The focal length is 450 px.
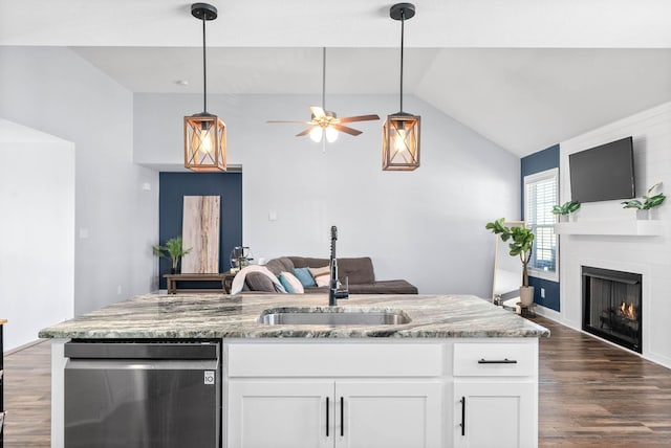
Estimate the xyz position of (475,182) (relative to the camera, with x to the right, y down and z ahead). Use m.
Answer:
(2.14, -0.63, 6.90)

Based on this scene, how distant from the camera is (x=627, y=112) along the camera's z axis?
4363 millimetres

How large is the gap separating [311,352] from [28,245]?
14.5ft

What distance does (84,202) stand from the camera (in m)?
5.32

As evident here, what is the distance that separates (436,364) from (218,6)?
1.96 meters

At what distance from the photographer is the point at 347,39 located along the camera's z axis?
2.65 m

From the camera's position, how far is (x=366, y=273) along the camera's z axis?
6.38 metres

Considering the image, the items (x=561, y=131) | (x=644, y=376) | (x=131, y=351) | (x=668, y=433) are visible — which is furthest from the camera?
(x=561, y=131)

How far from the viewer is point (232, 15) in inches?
91.8

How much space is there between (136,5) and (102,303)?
467 centimetres

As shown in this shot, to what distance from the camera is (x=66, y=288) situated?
511 centimetres

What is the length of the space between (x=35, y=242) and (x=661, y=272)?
6.20 meters

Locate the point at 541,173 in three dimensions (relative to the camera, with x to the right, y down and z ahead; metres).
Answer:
(2.85, -0.70, 6.25)

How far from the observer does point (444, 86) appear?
5969 mm

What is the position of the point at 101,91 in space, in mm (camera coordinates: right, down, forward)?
(-3011, -1704, 5801)

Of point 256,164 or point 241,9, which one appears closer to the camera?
point 241,9

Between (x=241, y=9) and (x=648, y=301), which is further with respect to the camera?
(x=648, y=301)

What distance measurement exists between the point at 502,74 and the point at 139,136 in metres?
5.09

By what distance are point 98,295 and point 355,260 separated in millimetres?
3441

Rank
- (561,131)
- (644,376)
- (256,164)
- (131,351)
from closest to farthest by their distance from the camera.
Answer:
1. (131,351)
2. (644,376)
3. (561,131)
4. (256,164)

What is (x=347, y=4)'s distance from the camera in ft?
7.36

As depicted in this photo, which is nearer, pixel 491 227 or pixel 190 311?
pixel 190 311

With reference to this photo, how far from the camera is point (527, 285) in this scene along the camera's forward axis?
6.42 metres
